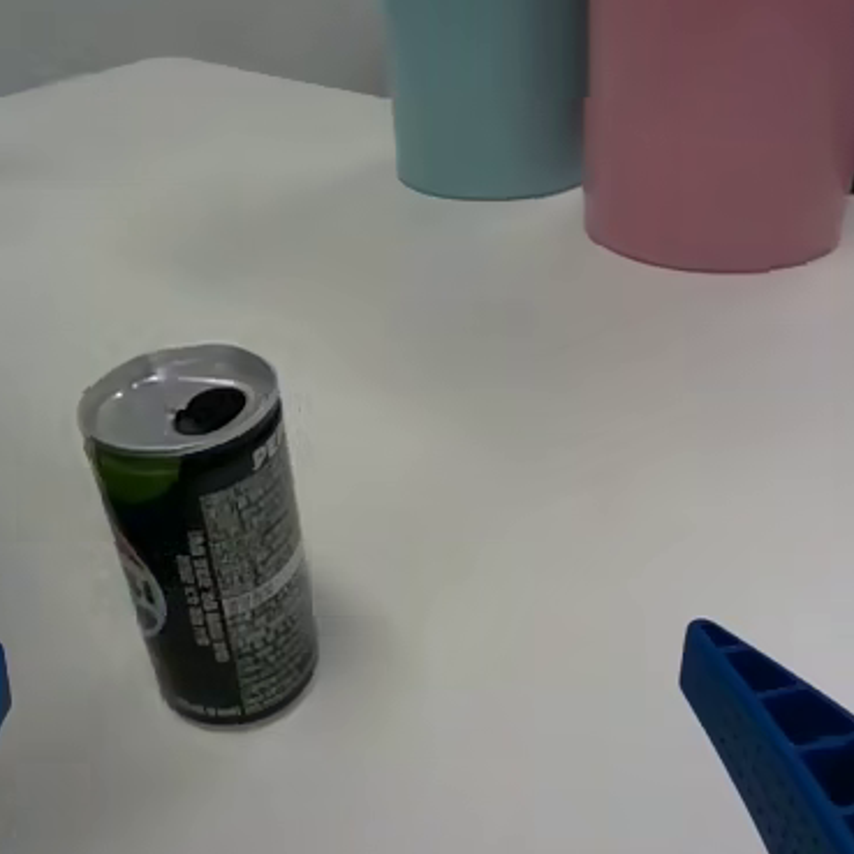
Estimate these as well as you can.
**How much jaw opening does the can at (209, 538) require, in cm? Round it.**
5 cm

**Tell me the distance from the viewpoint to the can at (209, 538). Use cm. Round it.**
23 cm

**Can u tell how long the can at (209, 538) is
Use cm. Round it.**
11 cm

